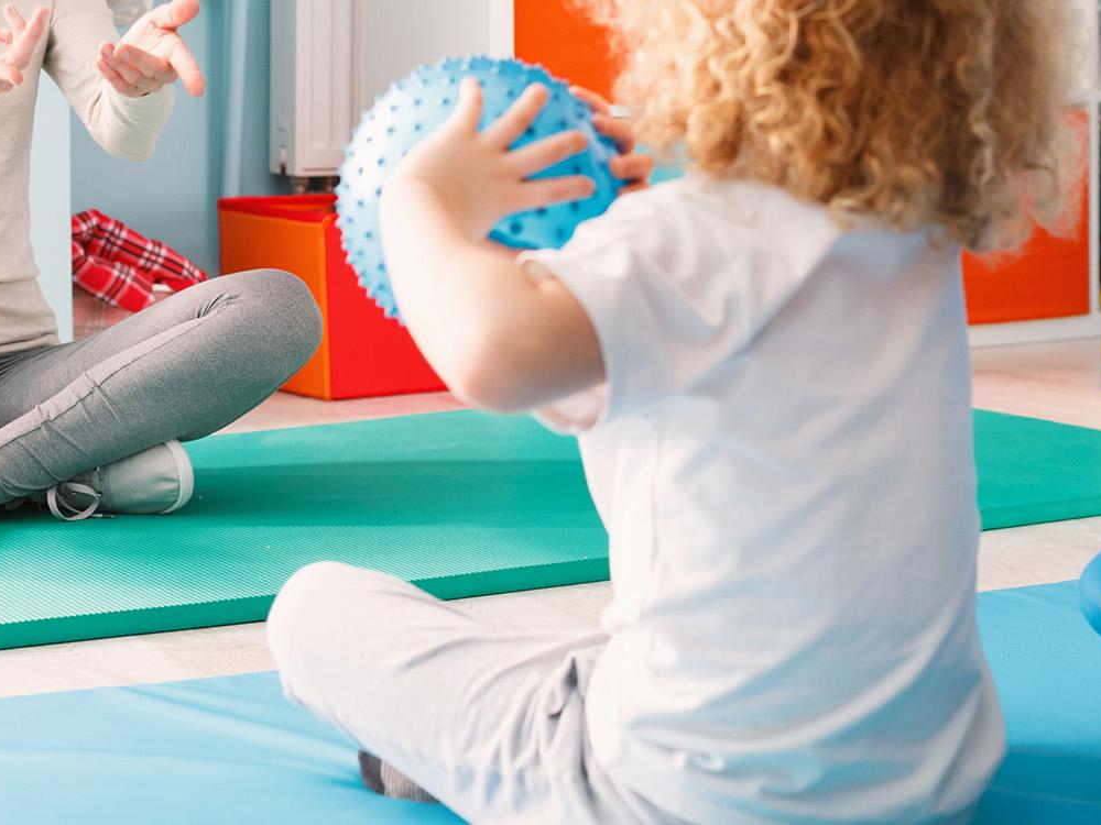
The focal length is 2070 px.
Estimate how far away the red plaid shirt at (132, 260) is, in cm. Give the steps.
Opposite edges: (73, 214), (204, 281)
Actual size ≈ 24.1 cm
Size in pixels = √((204 - 73)² + (281 - 214)²) = 147 px
Distance = focal length · actual size / size in pixels = 2070 · 24.1 / 147 = 339.4 cm
